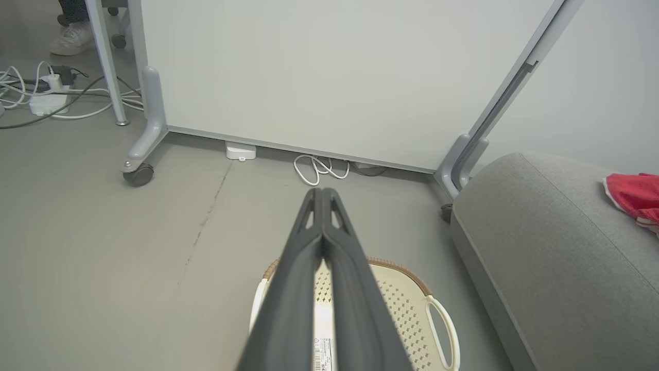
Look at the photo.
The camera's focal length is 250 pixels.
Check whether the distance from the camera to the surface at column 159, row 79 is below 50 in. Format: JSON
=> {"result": true}
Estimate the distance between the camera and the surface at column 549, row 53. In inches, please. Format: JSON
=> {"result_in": 26.0}
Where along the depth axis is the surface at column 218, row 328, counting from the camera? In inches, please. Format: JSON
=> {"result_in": 17.3}
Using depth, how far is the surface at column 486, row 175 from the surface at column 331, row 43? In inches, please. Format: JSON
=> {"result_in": 19.7}
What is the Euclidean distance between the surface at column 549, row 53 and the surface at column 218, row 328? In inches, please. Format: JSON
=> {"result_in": 40.5}
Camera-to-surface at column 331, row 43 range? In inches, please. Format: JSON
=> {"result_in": 24.2}
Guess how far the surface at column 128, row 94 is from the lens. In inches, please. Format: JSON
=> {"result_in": 36.1}
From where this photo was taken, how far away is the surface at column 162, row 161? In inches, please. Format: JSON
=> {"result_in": 28.1}
